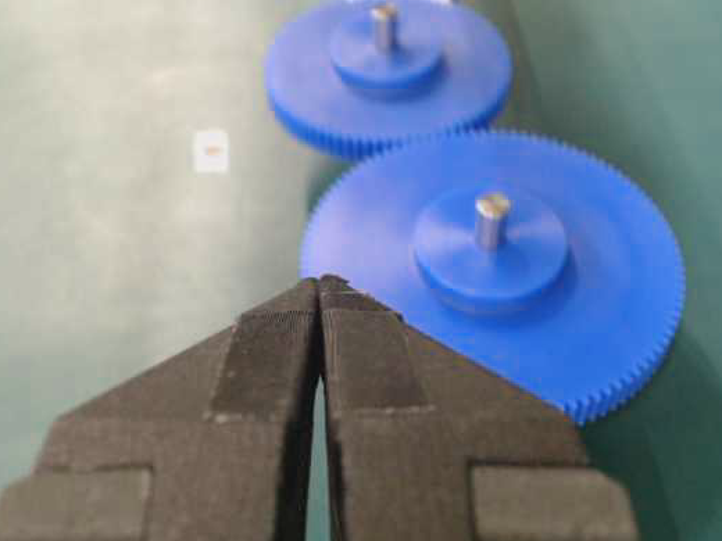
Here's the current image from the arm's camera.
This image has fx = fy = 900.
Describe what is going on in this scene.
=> A dark gripper with its two fingertips close together reaches in from the bottom of the view. Beyond it, toothed blue wheels with raised centres and metal pins sit over a greenish surface. A little white square with an orange-brown mark lies off to the left.
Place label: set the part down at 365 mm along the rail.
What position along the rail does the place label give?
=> The label gives 365 mm along the rail.
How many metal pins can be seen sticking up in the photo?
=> There are two metal pins sticking up.
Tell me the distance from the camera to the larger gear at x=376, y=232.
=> About 14.9 inches.
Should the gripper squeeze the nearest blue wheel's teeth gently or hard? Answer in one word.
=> Gently
